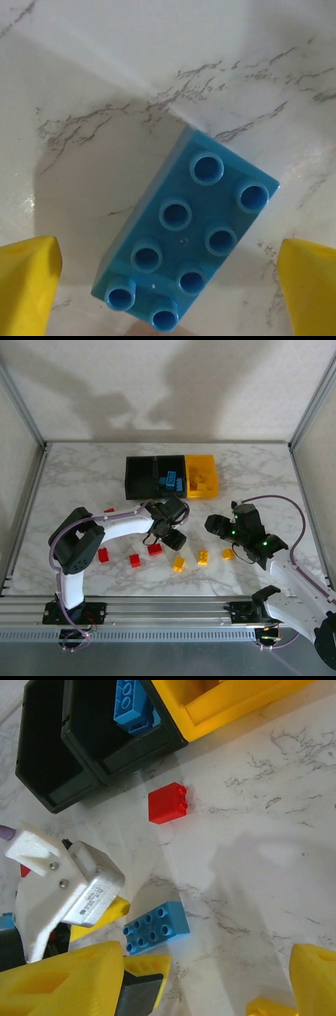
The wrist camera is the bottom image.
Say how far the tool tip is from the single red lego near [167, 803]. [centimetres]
20.1

